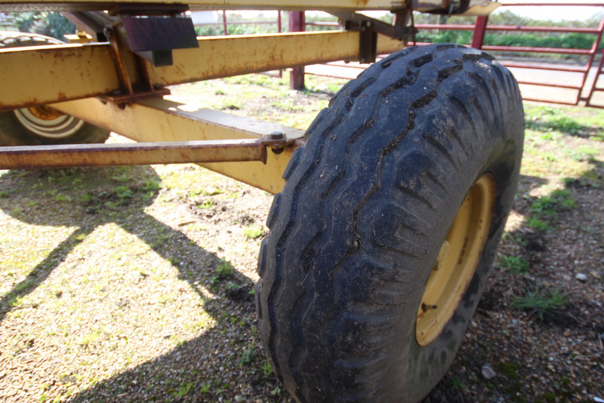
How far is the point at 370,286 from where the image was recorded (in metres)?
1.05

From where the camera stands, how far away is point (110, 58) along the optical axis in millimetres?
1954

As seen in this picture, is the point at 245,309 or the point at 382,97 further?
the point at 245,309

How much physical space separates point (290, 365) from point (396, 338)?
33 centimetres

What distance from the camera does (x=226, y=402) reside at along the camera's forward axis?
1685mm

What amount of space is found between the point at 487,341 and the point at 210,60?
83.4 inches

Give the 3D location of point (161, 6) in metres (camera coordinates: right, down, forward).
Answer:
(-0.57, -0.80, 1.69)

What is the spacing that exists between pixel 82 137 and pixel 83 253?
5.36ft

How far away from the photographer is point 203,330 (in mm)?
2078

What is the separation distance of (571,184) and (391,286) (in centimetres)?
357

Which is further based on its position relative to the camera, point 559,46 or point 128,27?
point 559,46

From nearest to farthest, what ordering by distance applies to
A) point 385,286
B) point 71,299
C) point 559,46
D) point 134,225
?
point 385,286
point 71,299
point 134,225
point 559,46

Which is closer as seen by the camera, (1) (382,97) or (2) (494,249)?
(1) (382,97)

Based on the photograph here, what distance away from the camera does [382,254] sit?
1055 millimetres

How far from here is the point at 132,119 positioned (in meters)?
2.22

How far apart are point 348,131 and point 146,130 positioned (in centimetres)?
145

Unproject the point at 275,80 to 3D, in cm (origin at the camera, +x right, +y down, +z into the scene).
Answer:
(-57, -263, 882)

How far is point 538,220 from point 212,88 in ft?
21.0

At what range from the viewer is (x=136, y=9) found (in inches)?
64.7

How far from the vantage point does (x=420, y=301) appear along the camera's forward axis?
1.24 m

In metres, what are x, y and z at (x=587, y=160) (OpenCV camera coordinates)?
(3.21, -0.45, 4.33)

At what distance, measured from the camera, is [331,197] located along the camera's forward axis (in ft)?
3.58

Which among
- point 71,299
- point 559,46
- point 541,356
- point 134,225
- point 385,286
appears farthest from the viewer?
point 559,46
